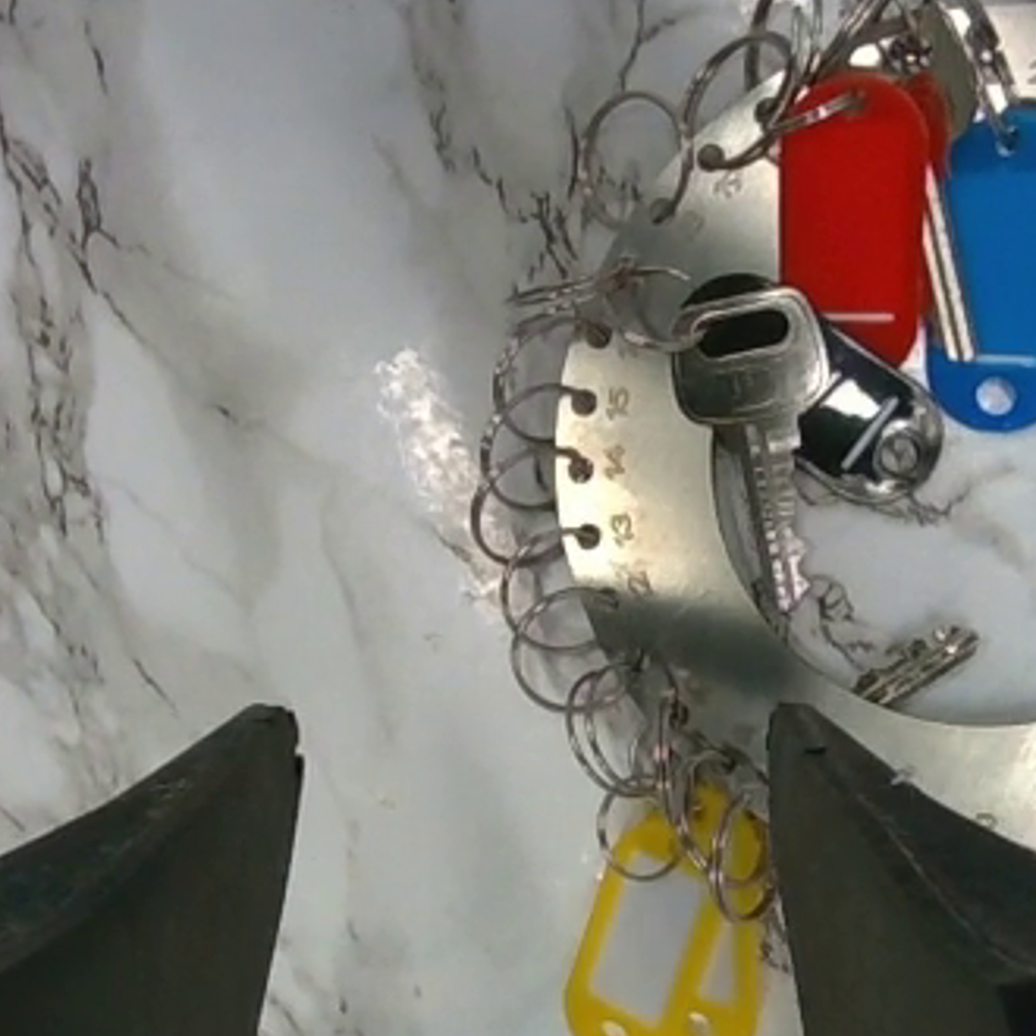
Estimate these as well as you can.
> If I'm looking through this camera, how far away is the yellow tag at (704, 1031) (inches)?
Depth: 8.6in.
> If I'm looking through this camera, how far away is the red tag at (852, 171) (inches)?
Depth: 7.3in.
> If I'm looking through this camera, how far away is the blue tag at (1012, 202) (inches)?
Depth: 7.3in.
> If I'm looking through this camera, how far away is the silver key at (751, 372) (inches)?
Depth: 7.8in.
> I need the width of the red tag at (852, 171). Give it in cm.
Something like 2.1cm.
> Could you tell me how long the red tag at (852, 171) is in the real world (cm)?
4.1cm.
